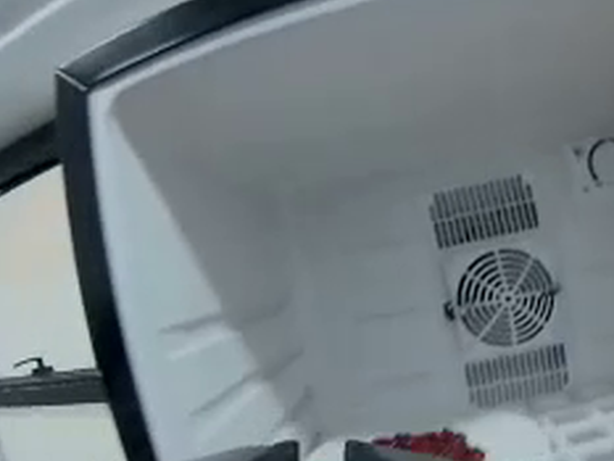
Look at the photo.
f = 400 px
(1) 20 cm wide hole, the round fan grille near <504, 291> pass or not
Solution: yes
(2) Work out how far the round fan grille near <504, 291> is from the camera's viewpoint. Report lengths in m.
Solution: 0.311 m from the camera.
